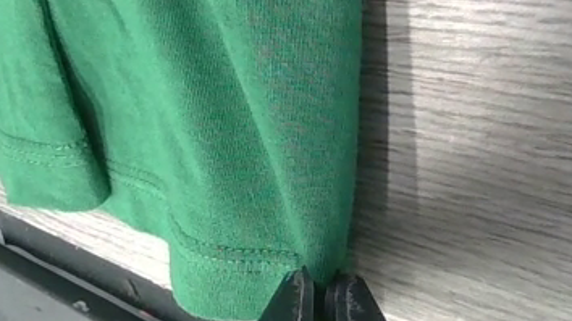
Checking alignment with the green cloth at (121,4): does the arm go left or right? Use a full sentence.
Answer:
Horizontally, the green cloth at (121,4) is offset from the gripper to the left.
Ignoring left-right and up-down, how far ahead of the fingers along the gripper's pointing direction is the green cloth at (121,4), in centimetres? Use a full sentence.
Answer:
Counting only the direction the gripper points, the green cloth at (121,4) is ahead of the jaw tips by 5.0 cm.
